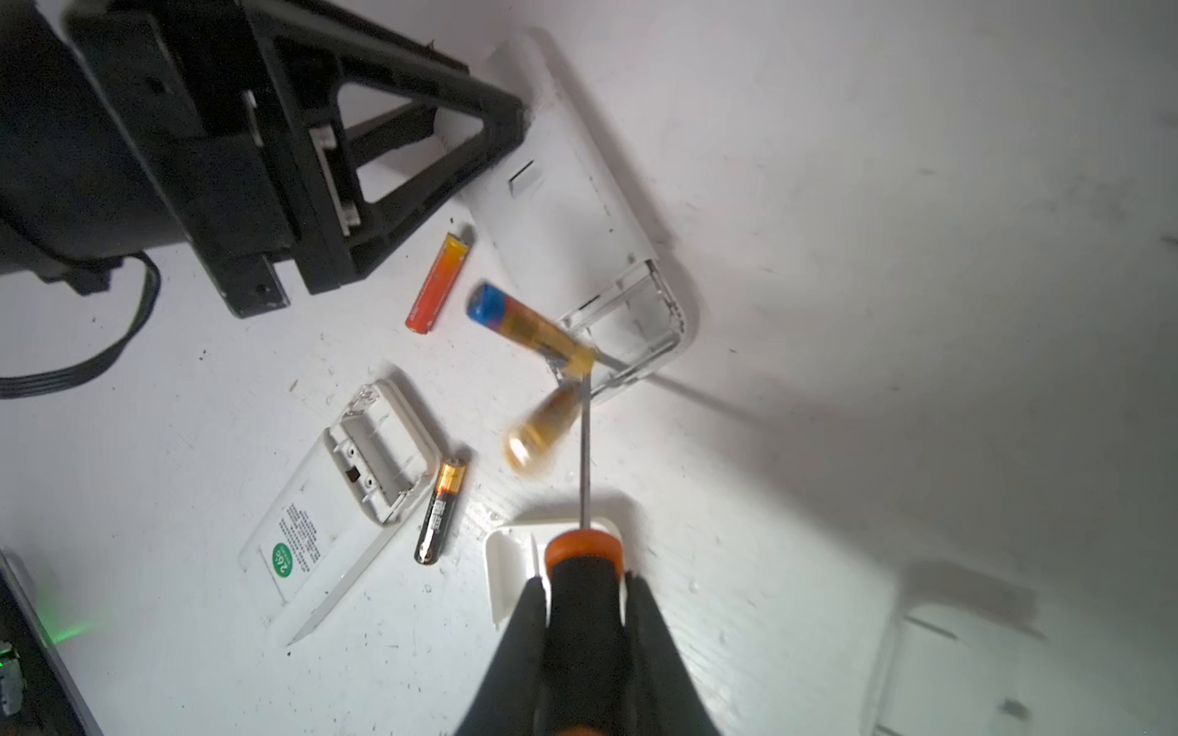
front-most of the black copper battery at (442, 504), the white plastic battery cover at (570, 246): white plastic battery cover
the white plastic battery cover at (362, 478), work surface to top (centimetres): 1.9
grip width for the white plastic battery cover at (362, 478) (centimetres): 5.4
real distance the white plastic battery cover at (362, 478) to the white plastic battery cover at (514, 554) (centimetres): 7.5
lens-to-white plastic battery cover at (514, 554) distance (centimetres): 16.3
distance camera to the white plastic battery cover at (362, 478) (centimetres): 18.0
